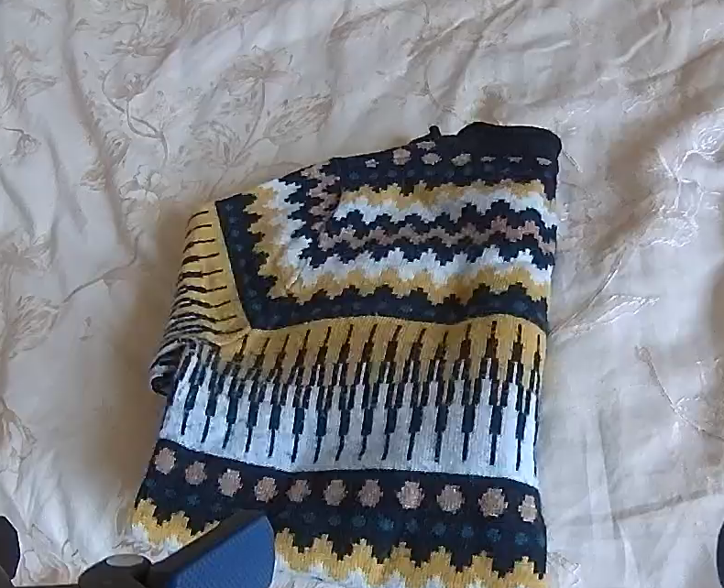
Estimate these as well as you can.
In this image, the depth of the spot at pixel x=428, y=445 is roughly 29 cm.
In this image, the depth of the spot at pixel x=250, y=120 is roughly 54 cm.
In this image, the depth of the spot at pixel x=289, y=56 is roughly 57 cm.
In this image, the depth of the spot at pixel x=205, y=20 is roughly 62 cm.
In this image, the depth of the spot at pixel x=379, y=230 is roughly 40 cm.
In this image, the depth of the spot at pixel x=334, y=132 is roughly 51 cm.
